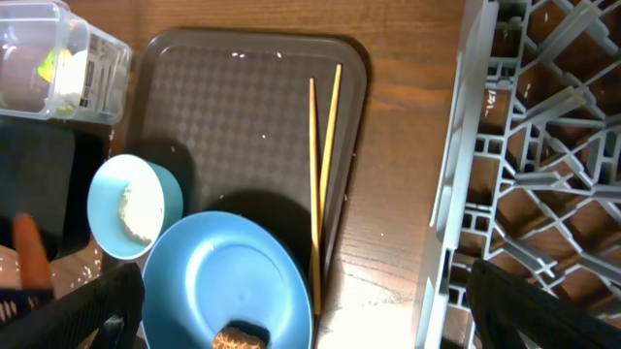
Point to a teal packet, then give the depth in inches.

I can't find the teal packet in this picture.

At what distance from the camera does the brown tray at (x=223, y=97) appear?

I'd estimate 14.8 inches.

Depth of the spot at pixel (x=39, y=210) from the viewer?

That's 18.8 inches.

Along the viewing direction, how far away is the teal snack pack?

No teal snack pack in view, so I can't say.

Which is nearer to the camera, would you say: the spot at pixel (x=500, y=32) or the light-blue cup?

The closer one is the spot at pixel (x=500, y=32).

Which is further off, the spot at pixel (x=333, y=251) or the spot at pixel (x=164, y=15)?

It would be the spot at pixel (x=164, y=15).

How long would a straight line from the spot at pixel (x=260, y=47) to the blue plate at (x=233, y=281) be?

10.6 inches

Find the grey rack and give the pixel.

(x=543, y=145)

